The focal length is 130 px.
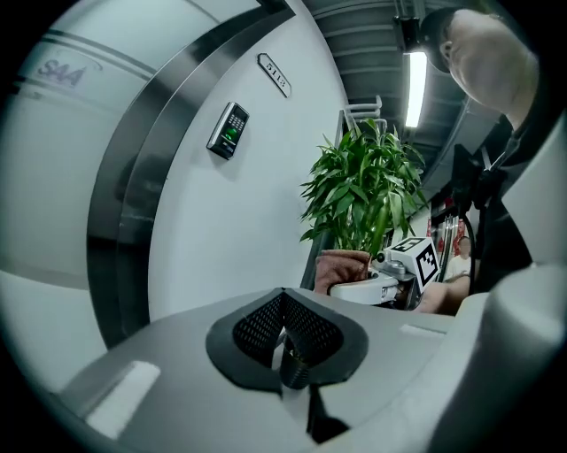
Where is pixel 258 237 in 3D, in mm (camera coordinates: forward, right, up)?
(599, -116, -56)

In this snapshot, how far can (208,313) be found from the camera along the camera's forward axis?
64 millimetres

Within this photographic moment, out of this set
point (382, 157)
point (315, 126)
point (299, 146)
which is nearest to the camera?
point (382, 157)

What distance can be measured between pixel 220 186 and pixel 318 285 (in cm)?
40.8

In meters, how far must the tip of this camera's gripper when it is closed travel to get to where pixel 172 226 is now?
0.380

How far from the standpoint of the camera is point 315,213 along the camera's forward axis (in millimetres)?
607

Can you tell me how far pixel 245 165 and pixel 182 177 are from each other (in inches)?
9.19

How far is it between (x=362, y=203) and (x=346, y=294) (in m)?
0.438

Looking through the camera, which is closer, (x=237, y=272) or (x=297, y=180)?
(x=237, y=272)

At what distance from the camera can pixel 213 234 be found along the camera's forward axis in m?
0.422

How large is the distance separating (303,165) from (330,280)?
76.2cm

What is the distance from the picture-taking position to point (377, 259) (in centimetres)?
21.4

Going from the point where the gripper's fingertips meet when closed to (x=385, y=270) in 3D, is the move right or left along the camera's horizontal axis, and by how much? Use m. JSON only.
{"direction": "right", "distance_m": 0.164}

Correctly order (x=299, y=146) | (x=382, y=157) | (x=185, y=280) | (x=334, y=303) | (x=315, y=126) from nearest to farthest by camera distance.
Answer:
(x=334, y=303)
(x=185, y=280)
(x=382, y=157)
(x=299, y=146)
(x=315, y=126)

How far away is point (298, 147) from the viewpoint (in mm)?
704

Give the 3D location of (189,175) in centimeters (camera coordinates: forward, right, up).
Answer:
(32.2, -26.9, 14.2)

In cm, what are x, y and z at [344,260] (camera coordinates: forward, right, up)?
(16.7, 8.1, -4.8)

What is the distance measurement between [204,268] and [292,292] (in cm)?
43.2

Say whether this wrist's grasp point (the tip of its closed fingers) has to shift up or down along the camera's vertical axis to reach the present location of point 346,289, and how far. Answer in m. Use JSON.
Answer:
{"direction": "down", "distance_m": 0.031}

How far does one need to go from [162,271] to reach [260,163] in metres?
0.521

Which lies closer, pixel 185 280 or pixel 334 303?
pixel 334 303

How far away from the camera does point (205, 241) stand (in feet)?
1.320

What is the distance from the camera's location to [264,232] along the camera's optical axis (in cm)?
62.5

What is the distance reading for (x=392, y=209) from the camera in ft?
1.313

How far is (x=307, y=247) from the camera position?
1.117 metres

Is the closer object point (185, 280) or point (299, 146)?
point (185, 280)

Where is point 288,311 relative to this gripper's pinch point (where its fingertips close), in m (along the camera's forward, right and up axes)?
(-0.016, -0.004, -0.015)
